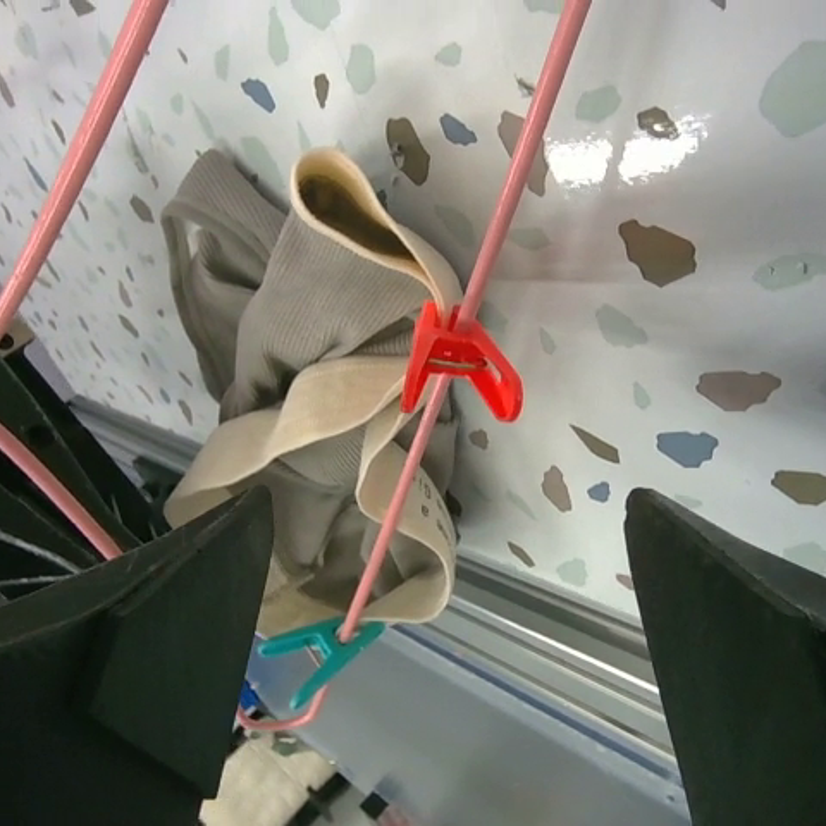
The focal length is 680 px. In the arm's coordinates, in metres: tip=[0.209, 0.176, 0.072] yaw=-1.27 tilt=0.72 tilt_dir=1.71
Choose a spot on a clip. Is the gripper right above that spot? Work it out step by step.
Clip: pixel (449, 351)
Where the gripper would land: (609, 359)
Offset right in the image ≈ -0.022 m
Offset up in the image ≈ 0.017 m
Image right, in the arm's axes = (cos(yaw), sin(yaw)) = (cos(-1.27), sin(-1.27)) = (0.296, -0.955)
Image up, in the arm's axes = (-sin(yaw), cos(yaw)) = (0.955, 0.296)
Move = offset right × image right + offset up × image up = -0.022 × (0.296, -0.955) + 0.017 × (0.955, 0.296) = (0.010, 0.026) m
New position = tip + move = (0.209, 0.176) + (0.010, 0.026) = (0.219, 0.202) m
Distance to move = √(0.010² + 0.026²) = 0.028 m
Lined up (within 0.02 m)? 0.028 ≥ 0.02, so no
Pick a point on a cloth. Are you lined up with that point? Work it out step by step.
Cloth: pixel (300, 302)
Where the gripper would land: (609, 359)
Offset right in the image ≈ -0.095 m
Offset up in the image ≈ -0.007 m, after correcting for the viewing angle (in raw pixels, the point is above the landing spot)
Image right, in the arm's axes = (cos(yaw), sin(yaw)) = (cos(-1.27), sin(-1.27)) = (0.296, -0.955)
Image up, in the arm's axes = (-sin(yaw), cos(yaw)) = (0.955, 0.296)
Move = offset right × image right + offset up × image up = -0.095 × (0.296, -0.955) + (-0.007) × (0.955, 0.296) = (-0.035, 0.089) m
New position = tip + move = (0.209, 0.176) + (-0.035, 0.089) = (0.174, 0.265) m
Distance to move = √((-0.035)² + 0.089²) = 0.096 m
Lined up (within 0.02 m)? 0.096 ≥ 0.02, so no
